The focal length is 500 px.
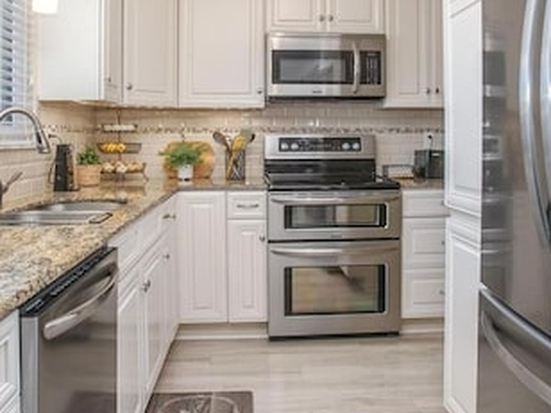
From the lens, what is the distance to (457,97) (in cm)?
180

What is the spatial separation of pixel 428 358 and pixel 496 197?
167cm

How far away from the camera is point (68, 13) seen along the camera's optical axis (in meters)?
2.45

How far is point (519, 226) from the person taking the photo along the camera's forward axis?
123 cm

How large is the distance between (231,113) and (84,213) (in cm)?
169

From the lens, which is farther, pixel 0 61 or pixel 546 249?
pixel 0 61

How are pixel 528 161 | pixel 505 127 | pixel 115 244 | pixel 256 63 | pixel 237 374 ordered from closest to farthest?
pixel 528 161
pixel 505 127
pixel 115 244
pixel 237 374
pixel 256 63

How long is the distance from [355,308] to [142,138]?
5.89 ft

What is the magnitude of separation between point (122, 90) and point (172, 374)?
5.13ft

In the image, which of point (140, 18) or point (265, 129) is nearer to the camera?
point (140, 18)

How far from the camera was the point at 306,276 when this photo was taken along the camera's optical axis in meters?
2.96

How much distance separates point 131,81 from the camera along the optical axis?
114 inches

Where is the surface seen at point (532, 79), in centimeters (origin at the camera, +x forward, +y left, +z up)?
(102, -54, 27)

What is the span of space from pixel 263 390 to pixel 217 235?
904 millimetres

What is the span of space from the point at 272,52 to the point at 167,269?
1.48 m

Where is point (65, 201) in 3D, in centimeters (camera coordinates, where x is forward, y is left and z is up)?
(229, 95, 4)

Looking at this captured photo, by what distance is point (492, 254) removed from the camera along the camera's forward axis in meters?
1.39

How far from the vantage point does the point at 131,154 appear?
341cm

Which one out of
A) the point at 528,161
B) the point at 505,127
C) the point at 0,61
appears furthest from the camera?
the point at 0,61

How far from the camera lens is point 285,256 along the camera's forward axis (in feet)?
9.62

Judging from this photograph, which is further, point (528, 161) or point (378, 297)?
point (378, 297)

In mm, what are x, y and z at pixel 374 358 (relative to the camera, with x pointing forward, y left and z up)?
(2787, -538, -798)

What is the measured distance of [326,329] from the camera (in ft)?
9.81
